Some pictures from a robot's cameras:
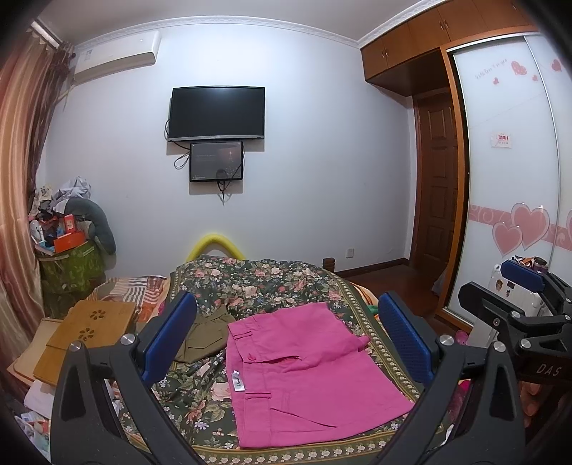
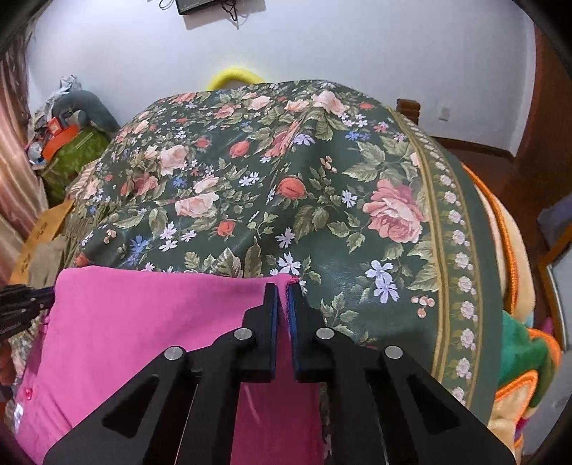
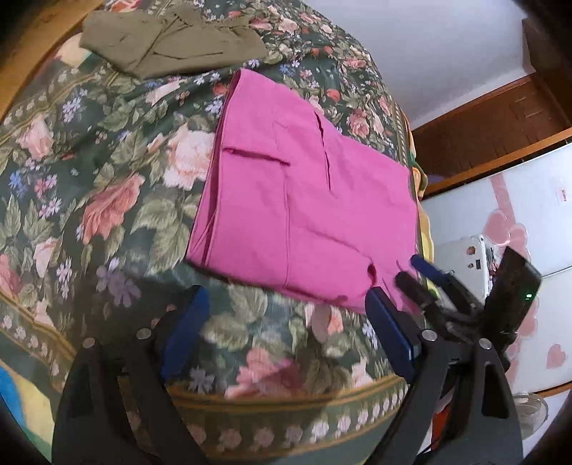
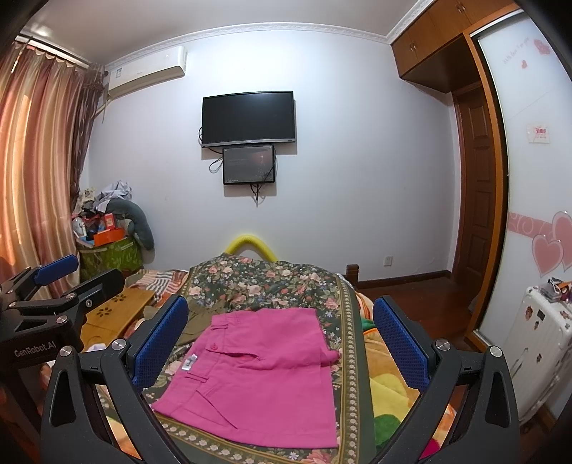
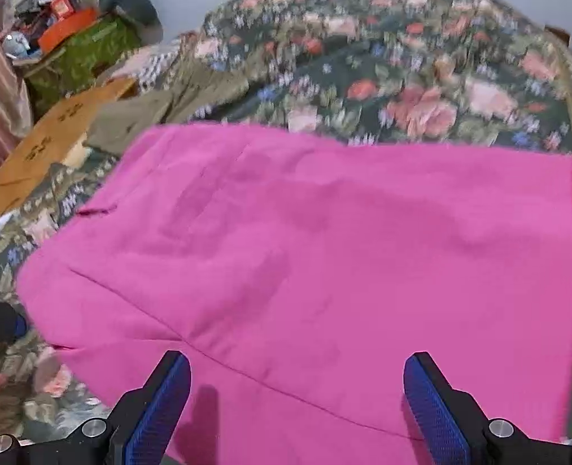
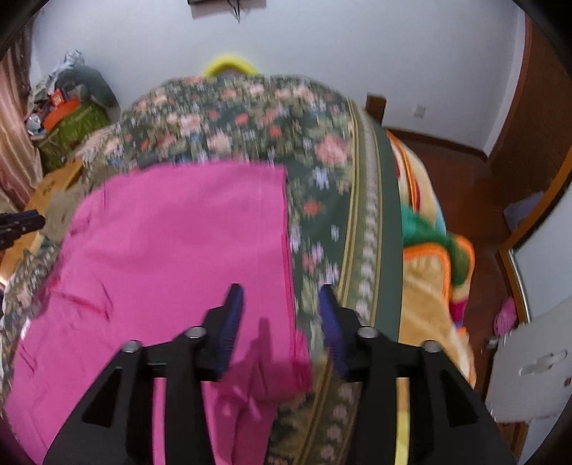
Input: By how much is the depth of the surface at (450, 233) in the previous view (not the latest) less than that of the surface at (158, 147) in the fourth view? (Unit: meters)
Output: 1.43 metres
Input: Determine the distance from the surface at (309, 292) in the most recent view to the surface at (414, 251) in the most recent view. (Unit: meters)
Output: around 0.13 metres
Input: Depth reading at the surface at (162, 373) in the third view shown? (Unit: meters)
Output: around 0.05 metres
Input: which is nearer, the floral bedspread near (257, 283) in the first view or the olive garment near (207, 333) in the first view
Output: the olive garment
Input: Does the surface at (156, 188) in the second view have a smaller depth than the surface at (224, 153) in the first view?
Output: yes
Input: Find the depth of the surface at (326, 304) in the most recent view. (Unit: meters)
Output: around 0.10 metres
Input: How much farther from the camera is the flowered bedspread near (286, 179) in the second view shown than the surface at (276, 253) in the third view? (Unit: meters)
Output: 0.02 metres
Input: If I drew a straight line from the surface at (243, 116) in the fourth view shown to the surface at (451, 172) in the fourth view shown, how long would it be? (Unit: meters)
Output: around 2.13 metres
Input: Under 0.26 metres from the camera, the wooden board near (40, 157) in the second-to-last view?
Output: no
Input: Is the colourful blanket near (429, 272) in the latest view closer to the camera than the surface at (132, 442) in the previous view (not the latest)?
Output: no
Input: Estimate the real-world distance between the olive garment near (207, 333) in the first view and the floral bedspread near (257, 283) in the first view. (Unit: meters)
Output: around 0.33 metres
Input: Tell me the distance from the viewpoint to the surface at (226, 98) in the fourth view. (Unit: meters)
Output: around 1.48 metres
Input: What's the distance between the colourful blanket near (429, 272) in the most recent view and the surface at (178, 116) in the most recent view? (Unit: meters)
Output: around 0.56 metres
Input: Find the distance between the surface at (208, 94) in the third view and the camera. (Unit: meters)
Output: around 0.19 metres
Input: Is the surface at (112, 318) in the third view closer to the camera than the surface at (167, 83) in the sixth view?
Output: yes
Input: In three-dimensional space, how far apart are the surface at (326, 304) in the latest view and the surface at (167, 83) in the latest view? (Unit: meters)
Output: around 0.77 metres
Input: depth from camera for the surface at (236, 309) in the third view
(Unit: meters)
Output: around 0.11 metres
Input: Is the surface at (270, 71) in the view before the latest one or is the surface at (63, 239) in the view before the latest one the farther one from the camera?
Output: the surface at (270, 71) in the view before the latest one
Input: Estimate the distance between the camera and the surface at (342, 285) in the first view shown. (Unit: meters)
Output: around 0.81 metres
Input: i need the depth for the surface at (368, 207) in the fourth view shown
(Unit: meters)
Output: around 1.79 metres
